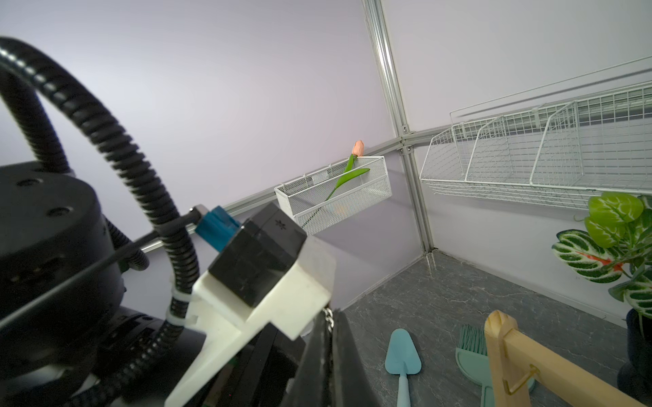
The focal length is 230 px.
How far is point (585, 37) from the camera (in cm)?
35.4
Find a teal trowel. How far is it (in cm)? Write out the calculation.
Location: (401, 361)
Opposite edges: (388, 372), (420, 362)
Size in the image = sqrt((420 - 388)^2 + (372 - 362)^2) = 34 px
Actual size ≈ 6.8 cm
Distance from the camera = focal length * actual size / size in the image = 230 * 6.8 / 34 = 46.0 cm
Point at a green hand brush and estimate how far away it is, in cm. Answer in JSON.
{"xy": [472, 358], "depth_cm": 44.0}
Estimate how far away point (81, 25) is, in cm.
44.9
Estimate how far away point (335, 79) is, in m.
0.665
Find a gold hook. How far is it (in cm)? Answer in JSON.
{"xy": [533, 368], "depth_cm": 17.2}
